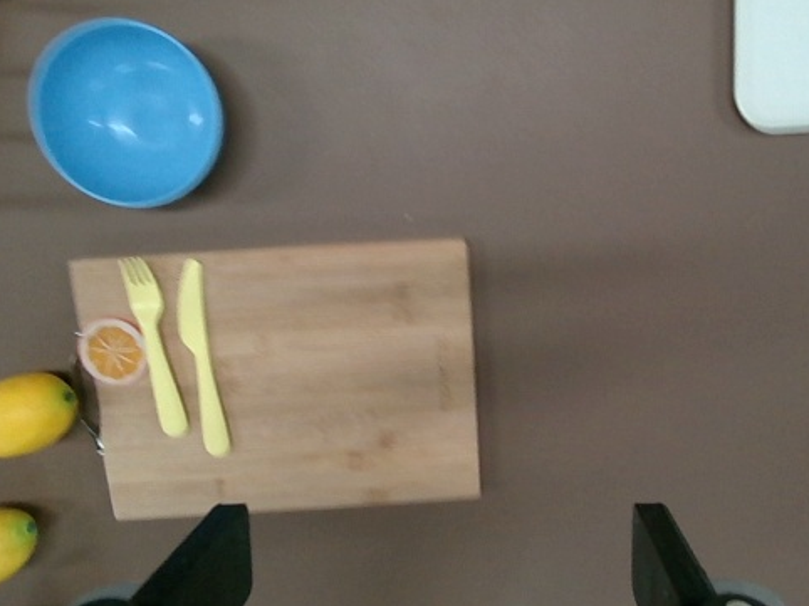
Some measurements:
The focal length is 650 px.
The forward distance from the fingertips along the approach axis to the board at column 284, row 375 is 392 mm.
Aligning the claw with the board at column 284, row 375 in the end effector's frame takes 162 mm left and 61 mm down.
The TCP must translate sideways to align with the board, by 162 mm left.
